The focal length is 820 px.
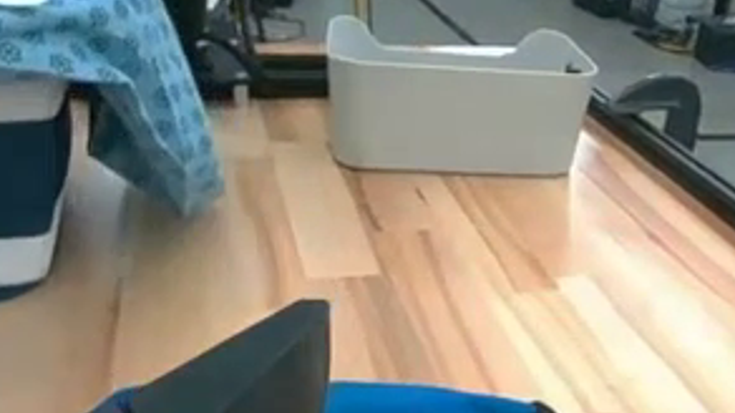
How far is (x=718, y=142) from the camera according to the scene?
10.275 ft

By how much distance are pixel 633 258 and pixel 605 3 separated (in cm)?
479.3

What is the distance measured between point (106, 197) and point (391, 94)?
193mm

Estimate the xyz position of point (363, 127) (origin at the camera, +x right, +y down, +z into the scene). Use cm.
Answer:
(0.0, -5.6, 57.7)

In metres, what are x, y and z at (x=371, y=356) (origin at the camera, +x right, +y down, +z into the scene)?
(0.003, 0.071, 0.389)

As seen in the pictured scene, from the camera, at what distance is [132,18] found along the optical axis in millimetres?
388

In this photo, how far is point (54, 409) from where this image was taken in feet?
1.156

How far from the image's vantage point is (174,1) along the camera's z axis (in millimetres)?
688

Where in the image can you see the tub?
[456,99]

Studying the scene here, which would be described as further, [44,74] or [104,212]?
[104,212]

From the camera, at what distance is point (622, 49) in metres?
4.273

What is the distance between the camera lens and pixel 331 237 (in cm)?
49.6

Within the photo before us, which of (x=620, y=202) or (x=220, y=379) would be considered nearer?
(x=220, y=379)

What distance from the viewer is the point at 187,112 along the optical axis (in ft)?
1.416

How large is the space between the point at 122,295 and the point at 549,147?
310 millimetres

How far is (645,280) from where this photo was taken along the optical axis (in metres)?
0.462

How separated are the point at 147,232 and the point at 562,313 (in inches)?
9.59

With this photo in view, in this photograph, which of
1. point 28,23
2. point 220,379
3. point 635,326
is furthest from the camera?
point 635,326
